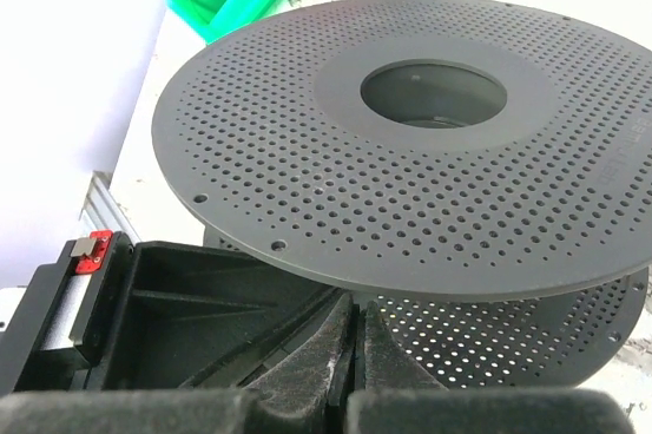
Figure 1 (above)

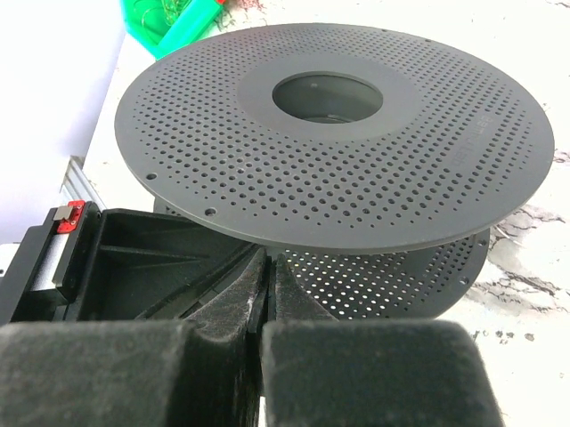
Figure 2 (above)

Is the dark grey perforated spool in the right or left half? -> right
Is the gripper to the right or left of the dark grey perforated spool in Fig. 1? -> left
